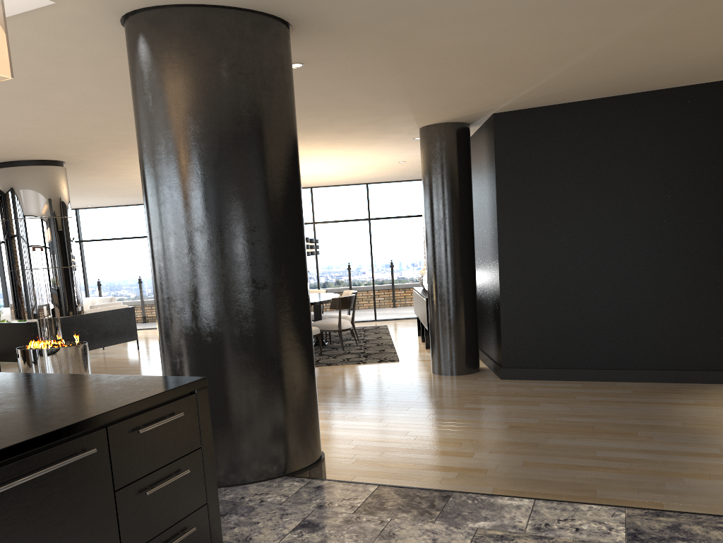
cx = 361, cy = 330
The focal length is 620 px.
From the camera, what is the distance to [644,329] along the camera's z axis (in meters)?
6.03

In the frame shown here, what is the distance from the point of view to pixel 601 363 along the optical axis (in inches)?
245

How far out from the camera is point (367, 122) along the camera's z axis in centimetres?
635

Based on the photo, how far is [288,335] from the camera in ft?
11.5

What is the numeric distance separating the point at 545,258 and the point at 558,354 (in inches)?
39.0

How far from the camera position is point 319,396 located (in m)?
6.41

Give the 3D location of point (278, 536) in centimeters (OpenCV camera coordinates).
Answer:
(-37, 92, 279)

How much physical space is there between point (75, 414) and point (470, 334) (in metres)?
5.59

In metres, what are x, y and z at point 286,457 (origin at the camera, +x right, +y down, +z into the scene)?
(-0.43, 0.72, 3.55)

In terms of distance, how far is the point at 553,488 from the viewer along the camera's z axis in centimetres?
368

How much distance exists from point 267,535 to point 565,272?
4.48 metres

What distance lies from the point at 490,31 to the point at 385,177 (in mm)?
7770

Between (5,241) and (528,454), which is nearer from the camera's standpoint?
(528,454)

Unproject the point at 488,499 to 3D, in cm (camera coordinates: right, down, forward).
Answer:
(62, 82, 305)

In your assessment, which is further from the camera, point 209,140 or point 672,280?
point 672,280

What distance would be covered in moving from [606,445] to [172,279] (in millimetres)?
3108

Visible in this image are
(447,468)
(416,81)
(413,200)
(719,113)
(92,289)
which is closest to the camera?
(447,468)

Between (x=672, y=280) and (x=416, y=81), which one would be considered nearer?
(x=416, y=81)

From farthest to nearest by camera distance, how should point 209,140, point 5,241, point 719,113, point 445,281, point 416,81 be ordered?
1. point 5,241
2. point 445,281
3. point 719,113
4. point 416,81
5. point 209,140

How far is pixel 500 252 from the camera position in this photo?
645cm

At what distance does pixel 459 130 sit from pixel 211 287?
426 centimetres

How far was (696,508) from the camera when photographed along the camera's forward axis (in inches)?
130

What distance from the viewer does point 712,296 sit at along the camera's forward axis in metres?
5.77
